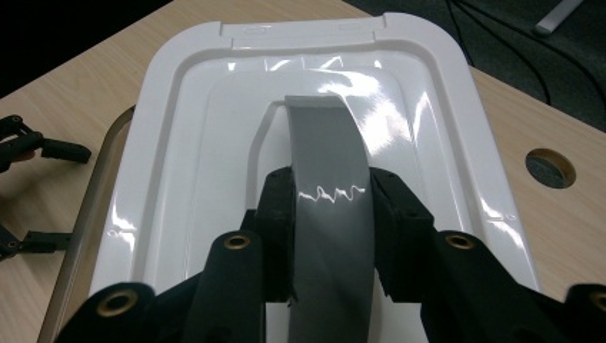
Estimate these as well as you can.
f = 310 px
Prompt: Is the surface at 488,85 or the surface at 495,32 the nearer one?
Response: the surface at 488,85

Prompt: Please report the distance between the lens and the surface at 96,116.
Response: 37.0 cm

Prompt: Tell which is farther away: the surface at 576,206 or the surface at 590,79.
Response: the surface at 590,79

Prompt: Tell me how far into the scene the surface at 510,72 sits, measured from the camera.
Response: 124.7 cm

